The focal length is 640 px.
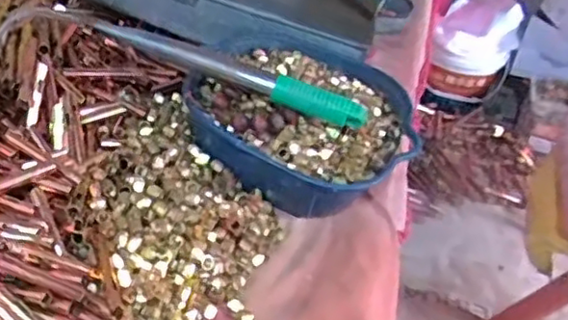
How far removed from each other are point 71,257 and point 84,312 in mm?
58

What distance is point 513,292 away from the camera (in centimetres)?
128.1

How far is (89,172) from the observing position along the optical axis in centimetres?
58.3

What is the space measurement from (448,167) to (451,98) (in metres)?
0.250

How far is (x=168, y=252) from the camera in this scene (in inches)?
21.49

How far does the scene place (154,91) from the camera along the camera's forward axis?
735mm

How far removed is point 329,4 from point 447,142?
0.696 metres

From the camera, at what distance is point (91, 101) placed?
63.8cm

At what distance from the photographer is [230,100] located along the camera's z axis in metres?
0.626

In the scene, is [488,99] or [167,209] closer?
[167,209]

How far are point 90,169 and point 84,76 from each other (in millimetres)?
120

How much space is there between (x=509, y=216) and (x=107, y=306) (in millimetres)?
1136

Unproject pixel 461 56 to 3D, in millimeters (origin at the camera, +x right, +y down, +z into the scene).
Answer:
(423, -256, 1657)

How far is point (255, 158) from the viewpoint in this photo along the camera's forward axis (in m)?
0.585

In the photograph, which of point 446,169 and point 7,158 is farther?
point 446,169

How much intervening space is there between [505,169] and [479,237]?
0.774ft

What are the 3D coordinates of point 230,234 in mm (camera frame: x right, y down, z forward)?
(-50, 67, 584)

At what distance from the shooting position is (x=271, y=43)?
0.768 metres

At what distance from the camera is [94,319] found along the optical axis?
477mm

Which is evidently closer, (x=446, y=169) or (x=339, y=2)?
(x=339, y=2)

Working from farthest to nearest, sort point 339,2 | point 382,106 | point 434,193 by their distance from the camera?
point 434,193
point 339,2
point 382,106

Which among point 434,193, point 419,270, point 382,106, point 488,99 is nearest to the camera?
point 382,106

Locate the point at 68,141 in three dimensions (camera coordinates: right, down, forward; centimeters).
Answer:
(-20.4, -1.7, 58.3)
